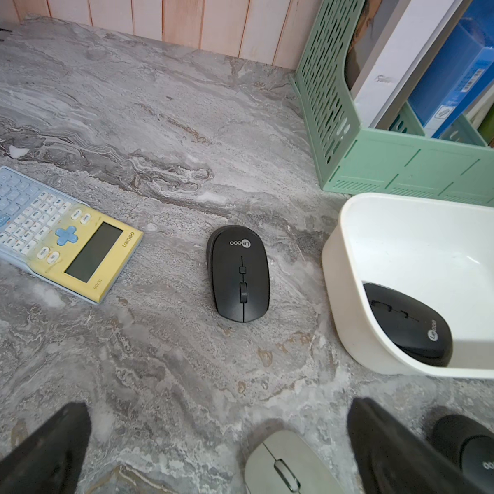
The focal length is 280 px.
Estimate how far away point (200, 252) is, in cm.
29.1
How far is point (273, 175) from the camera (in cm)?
36.5
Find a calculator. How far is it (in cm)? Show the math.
Pixel: (18, 218)
Opposite edges: (21, 267), (59, 191)
Size in the image = √((59 − 21)² + (267 − 191)²) = 85 px
Actual size ≈ 8.0 cm
Distance from the camera = focal length × actual size / size in the image = 280 × 8.0 / 85 = 26.4 cm
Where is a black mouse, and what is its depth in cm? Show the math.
Pixel: (238, 264)
Opposite edges: (231, 225), (247, 321)
Size in the image = √((247 − 231)² + (321 − 225)²) = 97 px
Actual size ≈ 8.9 cm
Distance from the camera = focal length × actual size / size in the image = 280 × 8.9 / 97 = 25.7 cm
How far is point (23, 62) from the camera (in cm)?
39.5
